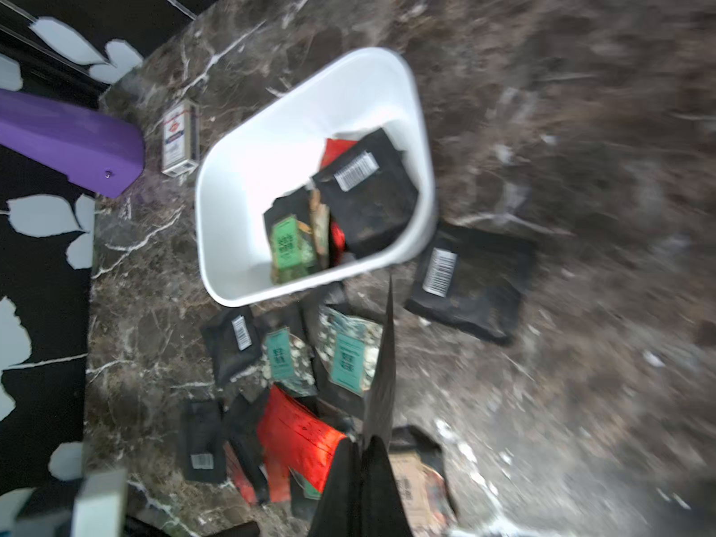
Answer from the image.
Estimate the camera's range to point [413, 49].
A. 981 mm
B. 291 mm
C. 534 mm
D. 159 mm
B. 291 mm
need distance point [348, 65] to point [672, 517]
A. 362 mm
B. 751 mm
A. 362 mm
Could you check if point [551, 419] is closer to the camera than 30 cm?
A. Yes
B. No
A. Yes
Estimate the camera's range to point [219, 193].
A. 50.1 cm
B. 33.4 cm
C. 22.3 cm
B. 33.4 cm
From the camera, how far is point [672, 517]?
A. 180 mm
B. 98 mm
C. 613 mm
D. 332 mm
A. 180 mm
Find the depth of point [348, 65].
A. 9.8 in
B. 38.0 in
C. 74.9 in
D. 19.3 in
A. 9.8 in
